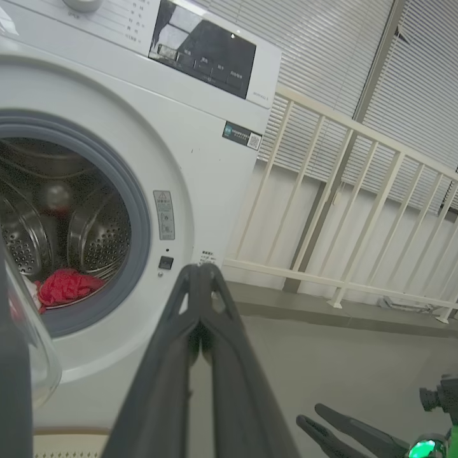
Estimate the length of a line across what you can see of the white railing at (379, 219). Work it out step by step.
Real size ≈ 84.1 cm
Opposite edges: (353, 290), (407, 147)
Size in pixels = √((407 - 353)² + (290 - 147)²) = 153 px
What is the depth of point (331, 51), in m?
1.37
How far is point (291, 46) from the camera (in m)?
1.30
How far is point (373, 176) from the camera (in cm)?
164.6
